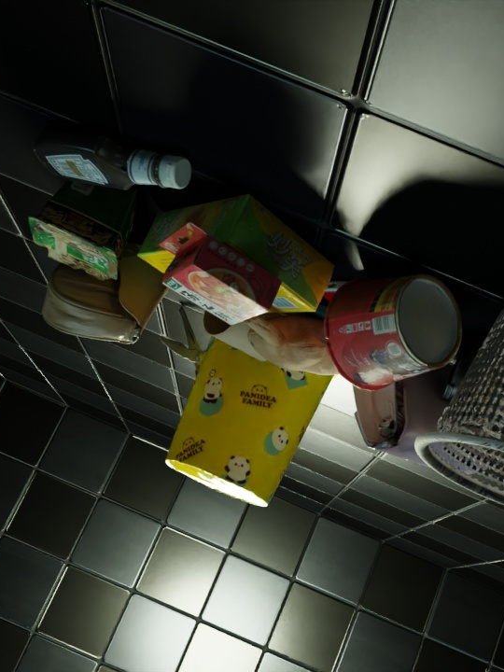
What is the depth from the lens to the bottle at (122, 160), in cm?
98.8
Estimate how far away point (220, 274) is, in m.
0.971
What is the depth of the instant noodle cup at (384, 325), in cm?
99.7
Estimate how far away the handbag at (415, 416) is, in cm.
114.3
